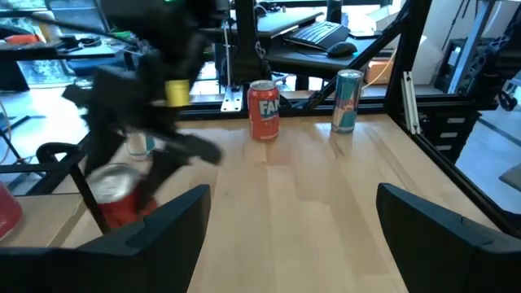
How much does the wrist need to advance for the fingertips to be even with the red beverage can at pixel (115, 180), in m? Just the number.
0.147
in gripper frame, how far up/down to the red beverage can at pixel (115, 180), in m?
down by 0.067
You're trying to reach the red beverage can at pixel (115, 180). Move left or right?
left
